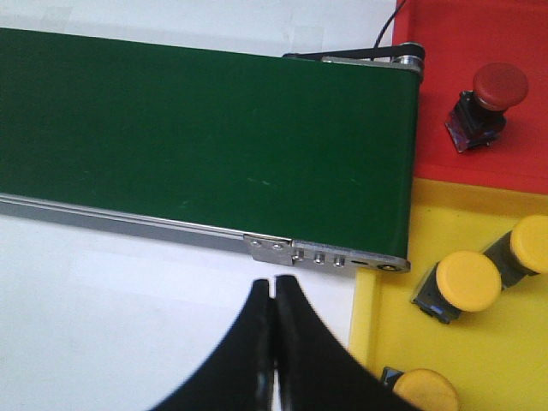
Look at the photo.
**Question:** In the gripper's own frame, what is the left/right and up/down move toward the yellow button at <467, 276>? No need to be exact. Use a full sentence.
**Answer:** To center the yellow button at <467, 276> on the tool axis, the gripper moves 0.12m right and 0.07m down.

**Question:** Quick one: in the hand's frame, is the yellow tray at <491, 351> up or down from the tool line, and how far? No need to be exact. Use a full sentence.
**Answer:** The up/down offset of the yellow tray at <491, 351> from the tool axis, in gripper coordinates, is 0.15m down.

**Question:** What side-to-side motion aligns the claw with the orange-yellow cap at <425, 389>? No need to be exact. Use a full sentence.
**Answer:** To line the gripper up with the orange-yellow cap at <425, 389>, it needs to move 0.08m right.

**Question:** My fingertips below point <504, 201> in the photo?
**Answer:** Yes.

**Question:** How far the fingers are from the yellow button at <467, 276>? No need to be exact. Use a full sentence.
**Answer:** Right now, the yellow button at <467, 276> is 0.19m from the gripper tips.

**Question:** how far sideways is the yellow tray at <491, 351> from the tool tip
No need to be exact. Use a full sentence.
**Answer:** I need to move sideways to line up with the yellow tray at <491, 351>, and the move is 0.16m right.

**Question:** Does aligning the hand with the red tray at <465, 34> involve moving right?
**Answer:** Yes

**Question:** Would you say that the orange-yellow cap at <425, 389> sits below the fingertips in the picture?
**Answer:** Yes.

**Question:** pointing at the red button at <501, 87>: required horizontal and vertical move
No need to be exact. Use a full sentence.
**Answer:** The lateral and vertical move bringing the gripper in line with the red button at <501, 87> is 0.16m right and 0.04m up.

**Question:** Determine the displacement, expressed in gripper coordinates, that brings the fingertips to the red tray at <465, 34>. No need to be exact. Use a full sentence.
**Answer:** The TCP reaches the red tray at <465, 34> after a tool-frame translation of 0.19m right, 0.07m up and 0.35m forward.

